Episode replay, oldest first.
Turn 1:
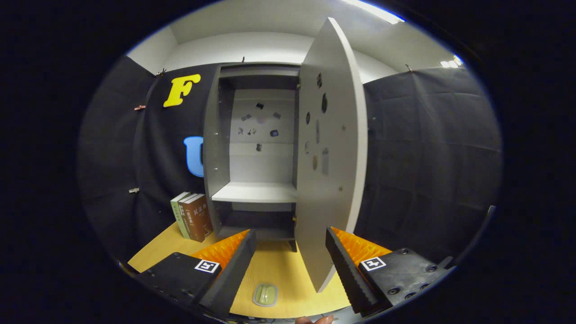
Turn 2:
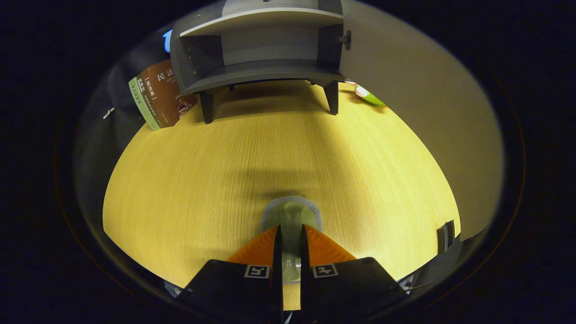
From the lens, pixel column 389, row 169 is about 24 cm away.
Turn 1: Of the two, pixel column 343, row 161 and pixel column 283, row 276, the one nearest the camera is pixel column 343, row 161.
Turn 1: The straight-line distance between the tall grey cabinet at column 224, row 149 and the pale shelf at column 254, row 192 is 29 cm.
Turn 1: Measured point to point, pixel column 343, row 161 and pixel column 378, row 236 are 129 cm apart.
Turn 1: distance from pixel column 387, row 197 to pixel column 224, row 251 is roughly 125 cm
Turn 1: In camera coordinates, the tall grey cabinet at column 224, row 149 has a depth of 66 cm.
